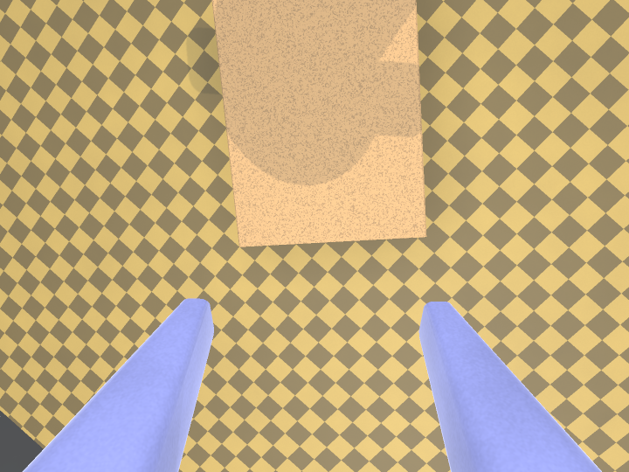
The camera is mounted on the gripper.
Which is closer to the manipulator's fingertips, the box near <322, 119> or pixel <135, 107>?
the box near <322, 119>

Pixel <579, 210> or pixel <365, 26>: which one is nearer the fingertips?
pixel <365, 26>

